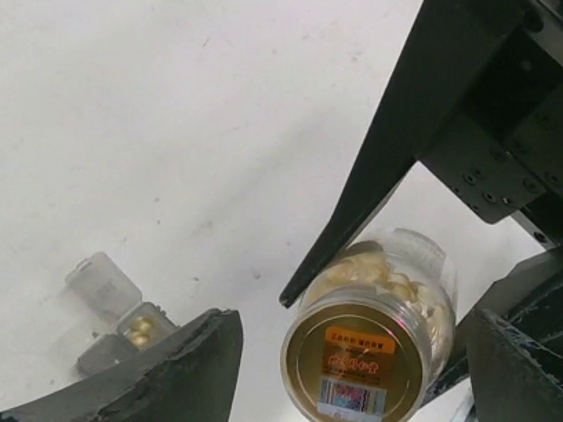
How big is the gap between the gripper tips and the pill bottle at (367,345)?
Roughly 1.2 cm

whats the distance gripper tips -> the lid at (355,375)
Roughly 1.6 cm

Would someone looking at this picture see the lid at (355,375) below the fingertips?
Yes

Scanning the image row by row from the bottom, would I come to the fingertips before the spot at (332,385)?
No

